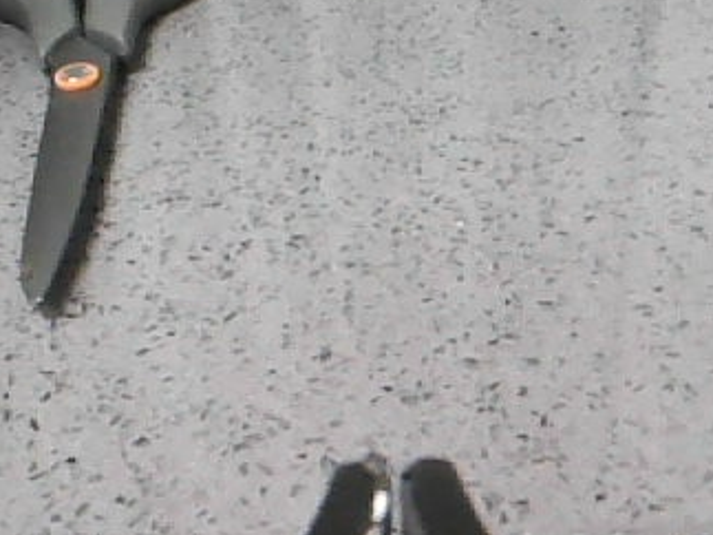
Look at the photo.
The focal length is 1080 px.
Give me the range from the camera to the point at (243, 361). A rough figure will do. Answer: Around 20cm.
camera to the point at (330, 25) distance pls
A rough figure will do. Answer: Roughly 30cm from the viewpoint.
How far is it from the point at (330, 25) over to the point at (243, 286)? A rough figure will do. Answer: Approximately 12cm.
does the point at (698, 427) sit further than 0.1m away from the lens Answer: Yes.
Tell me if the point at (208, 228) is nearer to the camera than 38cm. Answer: Yes.
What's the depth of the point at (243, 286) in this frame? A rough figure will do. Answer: Its depth is about 22cm.
